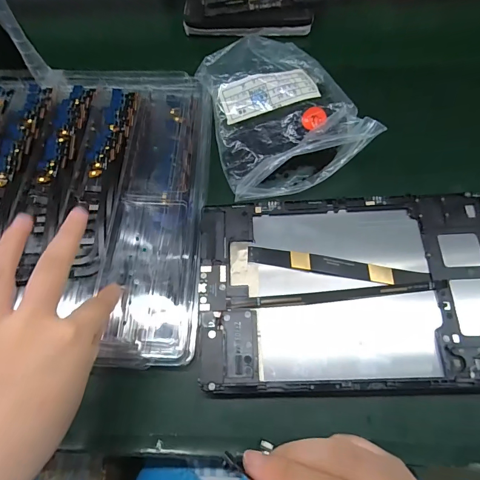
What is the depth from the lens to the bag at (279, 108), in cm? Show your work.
Edge pixels: (231, 189), (385, 126)
True size across the line of sight ≈ 16.0 cm
Size in the image = √((385 − 231)² + (189 − 126)²) = 166 px
Focal length ≈ 350 px
Depth = focal length × true size / size in the image = 350 × 16.0 / 166 = 33.7 cm
